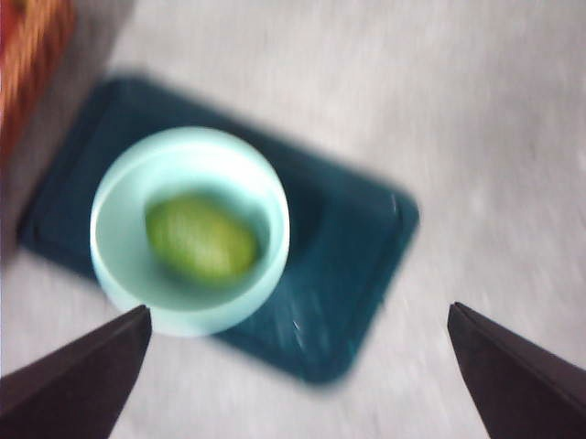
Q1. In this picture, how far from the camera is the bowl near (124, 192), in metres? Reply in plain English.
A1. Relative to the camera, the bowl near (124, 192) sits at a depth of 0.251 metres.

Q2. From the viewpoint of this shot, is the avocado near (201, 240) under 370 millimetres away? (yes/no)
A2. yes

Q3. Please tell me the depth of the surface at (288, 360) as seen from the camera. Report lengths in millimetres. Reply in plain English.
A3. The camera is separated from the surface at (288, 360) by 295 millimetres.

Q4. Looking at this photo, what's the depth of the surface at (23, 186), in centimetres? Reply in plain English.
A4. Seen from the camera, the surface at (23, 186) lies at a depth of 31.1 centimetres.

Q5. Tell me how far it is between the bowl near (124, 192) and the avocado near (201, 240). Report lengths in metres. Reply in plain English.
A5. distance from the bowl near (124, 192) to the avocado near (201, 240) is roughly 0.055 metres

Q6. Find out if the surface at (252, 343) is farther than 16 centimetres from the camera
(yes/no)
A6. yes

